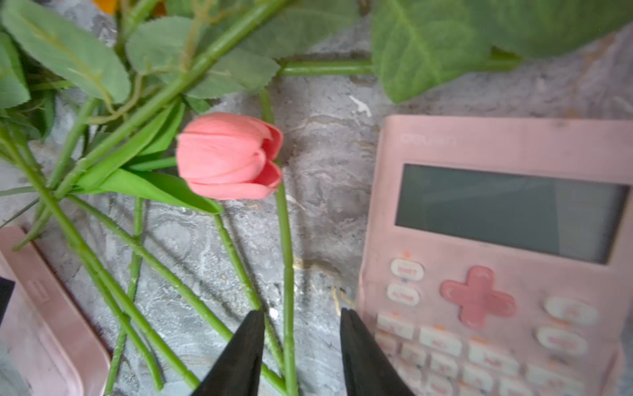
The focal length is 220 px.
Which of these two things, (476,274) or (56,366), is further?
(56,366)

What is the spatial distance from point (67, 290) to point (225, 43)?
0.30 m

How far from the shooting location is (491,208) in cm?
7.8

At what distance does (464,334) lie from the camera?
3.27 inches

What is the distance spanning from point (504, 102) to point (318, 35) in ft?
0.26

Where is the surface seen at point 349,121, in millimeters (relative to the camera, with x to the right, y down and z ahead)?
(22, -33, 106)

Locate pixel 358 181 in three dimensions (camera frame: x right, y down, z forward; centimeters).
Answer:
(2.6, -0.6, 10.7)

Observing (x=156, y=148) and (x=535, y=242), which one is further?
(x=156, y=148)

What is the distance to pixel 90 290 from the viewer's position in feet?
0.70

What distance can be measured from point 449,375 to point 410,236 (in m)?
0.05

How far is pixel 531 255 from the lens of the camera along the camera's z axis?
0.07 m

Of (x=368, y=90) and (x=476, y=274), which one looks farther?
(x=368, y=90)

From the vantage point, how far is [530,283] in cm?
7.4

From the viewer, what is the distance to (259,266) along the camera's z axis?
5.30 inches

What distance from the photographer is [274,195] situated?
0.13 m

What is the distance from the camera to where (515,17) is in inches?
2.59

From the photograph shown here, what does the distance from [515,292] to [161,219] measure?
0.20 meters

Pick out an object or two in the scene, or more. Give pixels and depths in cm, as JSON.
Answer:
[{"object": "tulip", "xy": [229, 155], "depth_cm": 9.1}]
